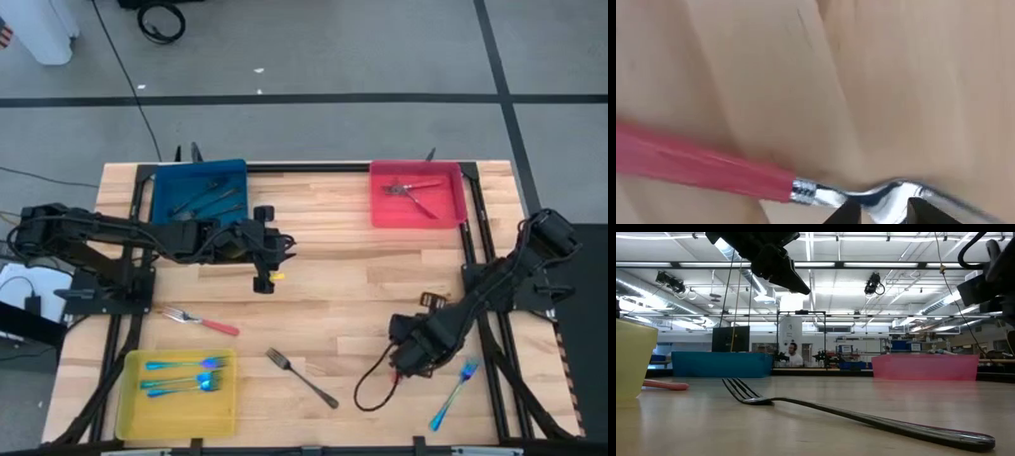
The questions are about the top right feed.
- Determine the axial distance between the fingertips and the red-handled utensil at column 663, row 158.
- About 0.009 m.
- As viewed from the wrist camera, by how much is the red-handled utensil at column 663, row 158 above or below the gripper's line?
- Shift 0.015 m up to line up.
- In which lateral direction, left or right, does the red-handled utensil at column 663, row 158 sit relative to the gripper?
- The red-handled utensil at column 663, row 158? left.
